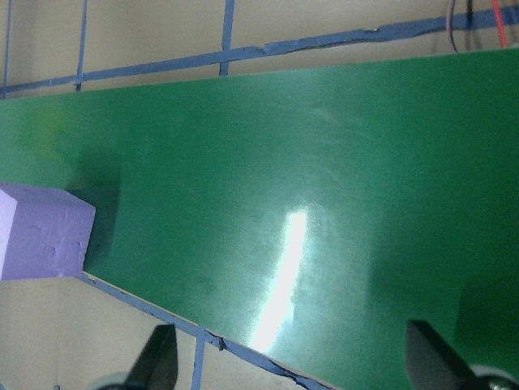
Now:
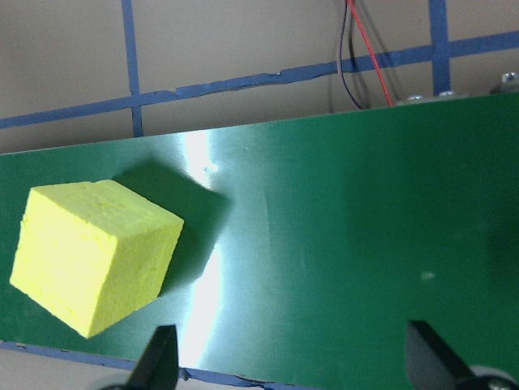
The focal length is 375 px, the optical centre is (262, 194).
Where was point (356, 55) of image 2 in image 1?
[475, 9]
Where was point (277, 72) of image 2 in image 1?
[374, 28]
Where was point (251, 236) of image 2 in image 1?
[301, 196]
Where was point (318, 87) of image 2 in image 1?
[420, 46]
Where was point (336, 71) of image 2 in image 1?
[444, 27]
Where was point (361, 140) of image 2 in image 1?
[454, 91]
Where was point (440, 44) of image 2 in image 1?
out of view
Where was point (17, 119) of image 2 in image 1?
[124, 69]
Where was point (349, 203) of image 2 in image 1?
[424, 170]
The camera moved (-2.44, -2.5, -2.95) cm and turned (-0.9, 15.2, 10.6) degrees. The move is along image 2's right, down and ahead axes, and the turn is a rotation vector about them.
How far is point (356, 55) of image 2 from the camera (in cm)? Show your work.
In image 1: (475, 9)
Lens distortion: small
Without the rotation = (475, 9) rotated by (0.9, -15.2, -10.6) degrees = (326, -5)
Shift in y = -5 - 55 = -60 px
Pixels from centre = -5 - 194 = -199 px
Depth = (focal length * move down - pixels from centre * move ahead) / shift = (375 * (-2.5) - (-199) * (-2.95)) / (-60) = (-937.5 - 587.05) / (-60) = -1524.55 / (-60) = 25.4 cm
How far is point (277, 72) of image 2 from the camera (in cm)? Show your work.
In image 1: (374, 28)
Lens distortion: small
Without the rotation = (374, 28) rotated by (0.9, -15.2, -10.6) degrees = (241, 18)
Shift in y = 18 - 72 = -54 px
Pixels from centre = 18 - 194 = -176 px
Depth = (focal length * move down - pixels from centre * move ahead) / shift = (375 * (-2.5) - (-176) * (-2.95)) / (-54) = (-937.5 - 519.2) / (-54) = -1456.7 / (-54) = 27.0 cm
